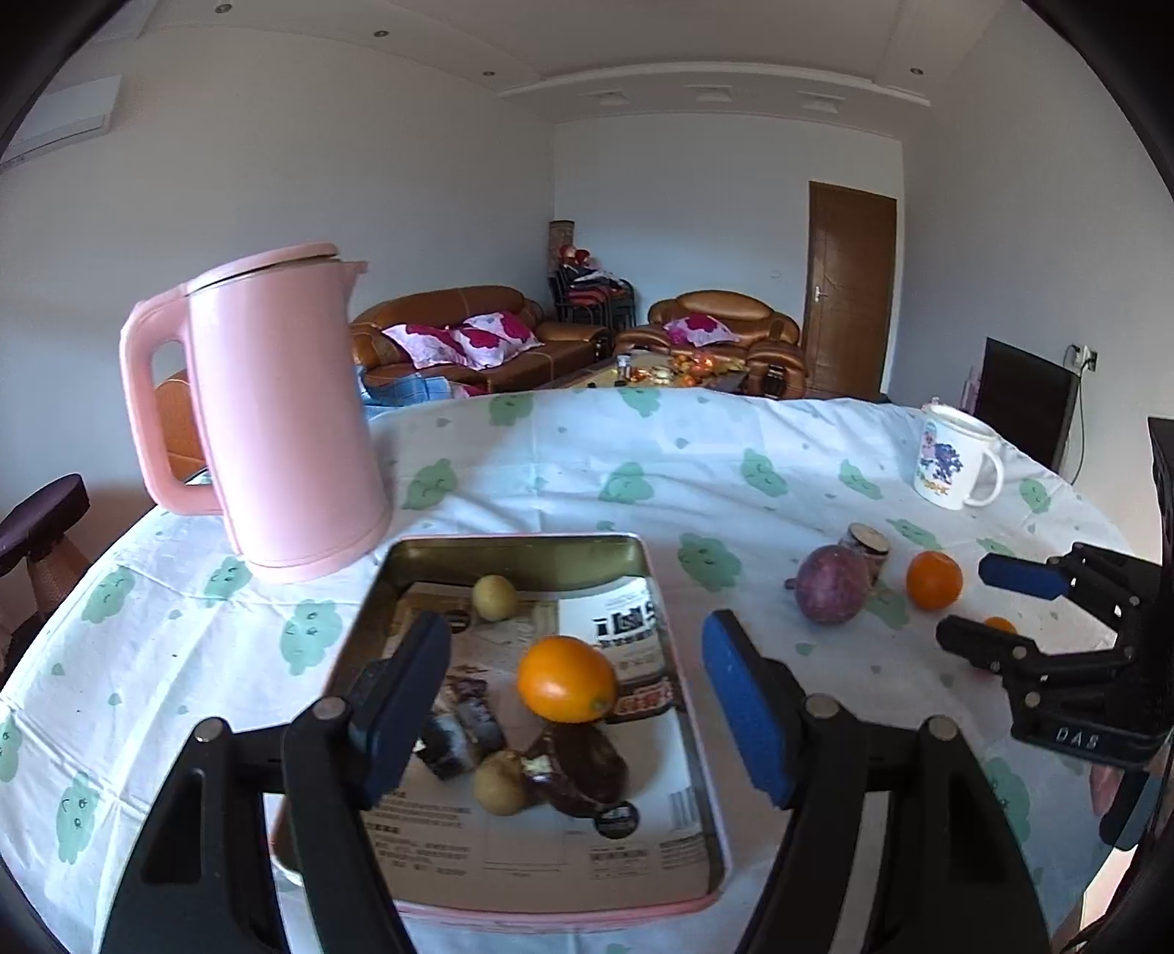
Would a gripper entering from the left border of the photo reach the kettle sooner than one entering from the right border?
1: yes
2: no
1: yes
Ranking the objects by how close they appear to the image's bottom edge, closest first, does the small round fruit seen at (x=493, y=596) rank above the kettle?
1: no
2: yes
2: yes
Which edge of the image, right or left, should be trimmed inward to remove the small round fruit seen at (x=493, y=596) while keeping the kettle?
1: left
2: right
2: right
If this photo were turned upside down, which would then appear lower in it: the kettle or the small round fruit seen at (x=493, y=596)?
1: the small round fruit
2: the kettle
2: the kettle
